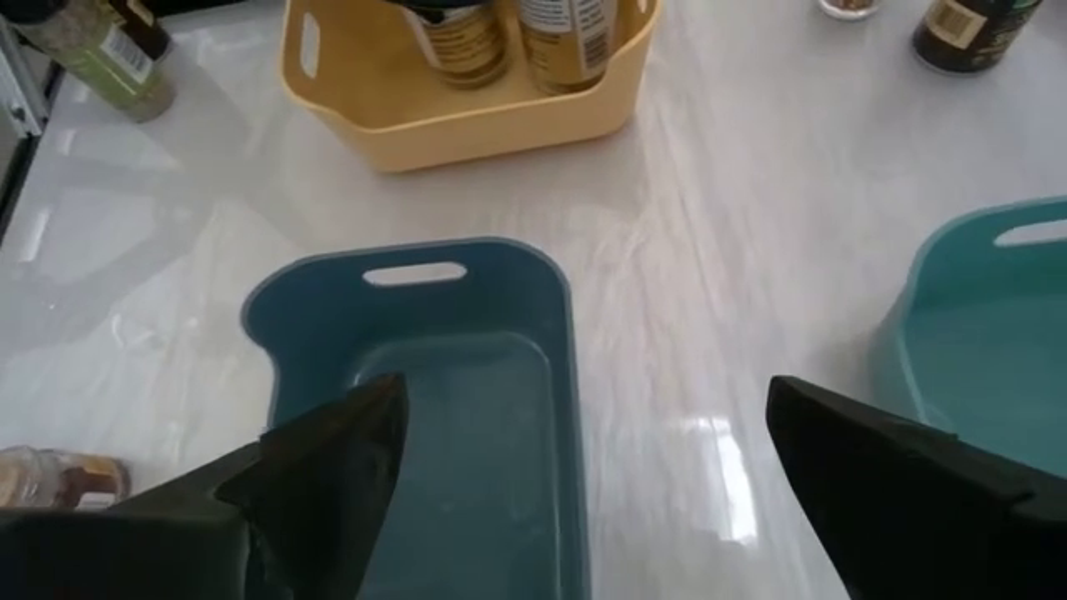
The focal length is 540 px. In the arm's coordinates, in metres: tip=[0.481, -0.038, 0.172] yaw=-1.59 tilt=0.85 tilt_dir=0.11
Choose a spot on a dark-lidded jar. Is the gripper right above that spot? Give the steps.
Dark-lidded jar: at (969, 30)
Going straight down, the gripper lands at: (613, 504)
Gap right in the picture: about 0.209 m
Gap up in the picture: about 0.240 m
Picture right, in the arm's axes = (cos(yaw), sin(yaw)) = (cos(-1.59), sin(-1.59)) = (-0.019, -1.000)
Picture up, in the arm's axes = (-sin(yaw), cos(yaw)) = (1.000, -0.019)
Move = gap right * picture right + gap up * picture up = 0.209 * (-0.019, -1.000) + 0.240 * (1.000, -0.019) = (0.236, -0.214) m
New position = tip + move = (0.481, -0.038) + (0.236, -0.214) = (0.717, -0.252) m
Distance to move = sqrt(0.236^2 + (-0.214)^2) = 0.319 m
Lined up (within 0.02 m)? 0.319 >= 0.02, so no
